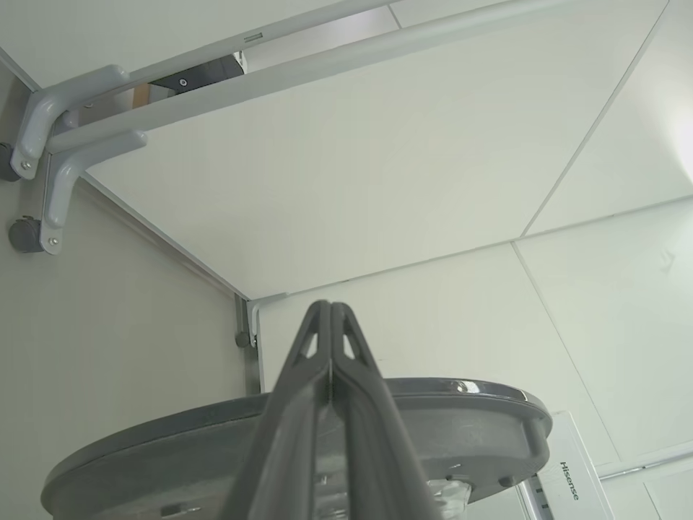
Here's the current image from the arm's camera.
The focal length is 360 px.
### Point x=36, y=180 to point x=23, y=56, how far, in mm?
220

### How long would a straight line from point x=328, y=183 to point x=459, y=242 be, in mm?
489

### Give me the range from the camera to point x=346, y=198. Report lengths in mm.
891

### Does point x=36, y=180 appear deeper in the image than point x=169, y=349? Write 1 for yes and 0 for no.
0

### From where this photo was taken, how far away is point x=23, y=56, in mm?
586

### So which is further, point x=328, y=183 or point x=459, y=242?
point x=459, y=242

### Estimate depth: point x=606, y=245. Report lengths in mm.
1097

